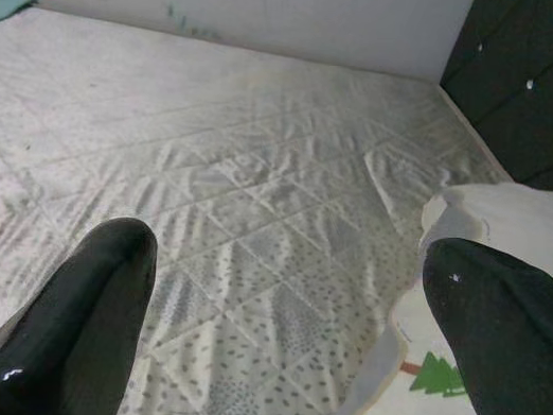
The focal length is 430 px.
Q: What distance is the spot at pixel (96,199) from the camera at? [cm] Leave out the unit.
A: 62.7
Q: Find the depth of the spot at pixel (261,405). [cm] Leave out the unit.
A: 42.7
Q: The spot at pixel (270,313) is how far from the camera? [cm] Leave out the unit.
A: 52.3
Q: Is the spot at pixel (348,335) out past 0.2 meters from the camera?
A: yes
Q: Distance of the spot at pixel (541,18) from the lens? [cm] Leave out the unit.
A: 91.3
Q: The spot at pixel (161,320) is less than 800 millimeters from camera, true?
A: yes
